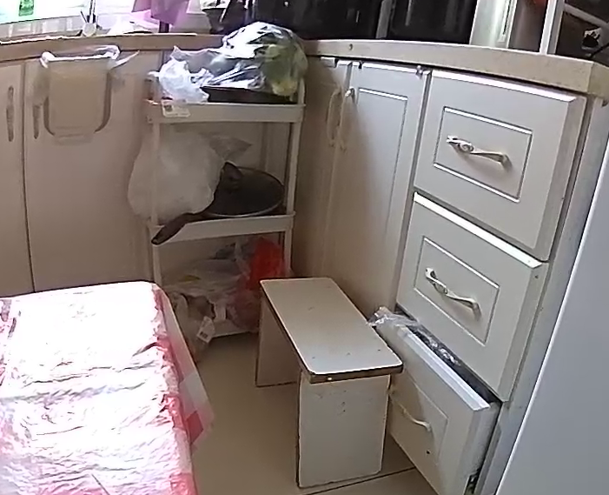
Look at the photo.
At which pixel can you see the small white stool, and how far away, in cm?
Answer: x=325, y=342, 84.6 cm
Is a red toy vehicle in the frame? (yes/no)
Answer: No.
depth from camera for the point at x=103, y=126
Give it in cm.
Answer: 115.6
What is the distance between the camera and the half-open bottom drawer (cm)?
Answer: 70.9
